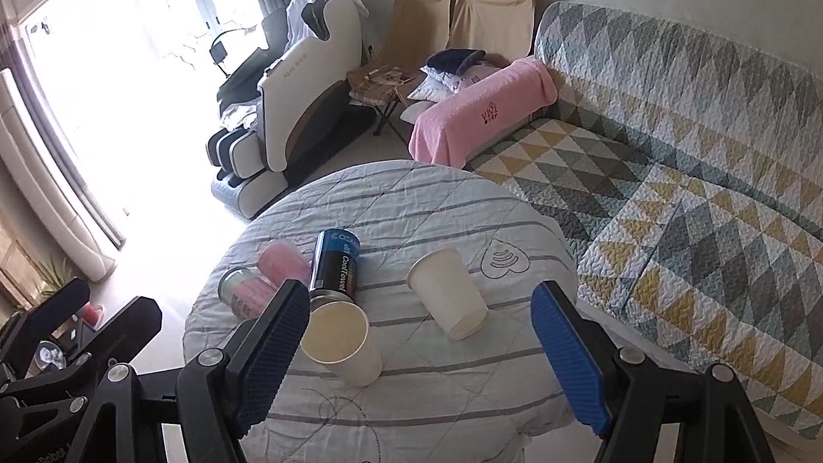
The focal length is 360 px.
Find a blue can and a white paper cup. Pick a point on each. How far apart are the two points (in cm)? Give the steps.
Blue can: pixel (334, 279), depth ≈ 41.9 cm
White paper cup: pixel (442, 281), depth ≈ 38.0 cm
Offset in the image plane ≈ 13.0 cm
Depth offset = 41.9 − 38.0 = 3.9 cm
Distance = √(offset in the image plane² + depth offset²) = √(13.0² + 3.9²) = 13.6 cm
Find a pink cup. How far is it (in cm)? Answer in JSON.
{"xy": [283, 261], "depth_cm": 46.3}
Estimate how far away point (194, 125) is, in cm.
249.9
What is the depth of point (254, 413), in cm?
7.3
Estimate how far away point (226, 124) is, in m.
1.991
